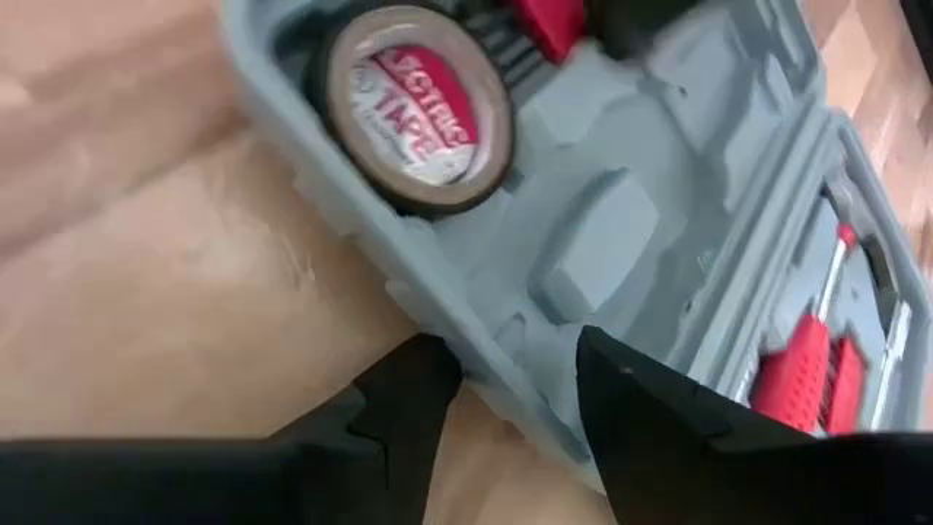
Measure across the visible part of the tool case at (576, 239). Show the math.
Real span: about 10.3 cm
Opposite edges: (576, 45), (576, 467)
Apparent span = 467 - 45 = 422 px
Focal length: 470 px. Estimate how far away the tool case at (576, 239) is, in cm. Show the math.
Depth = focal length * real span / apparent span = 470 * 10.3 / 422 = 11.5 cm
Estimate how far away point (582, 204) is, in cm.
11.5
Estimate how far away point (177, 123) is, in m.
0.08
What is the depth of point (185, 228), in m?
0.07
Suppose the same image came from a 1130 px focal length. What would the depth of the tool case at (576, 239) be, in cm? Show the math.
Depth = focal length * real span / apparent span = 1130 * 10.3 / 422 = 27.6 cm
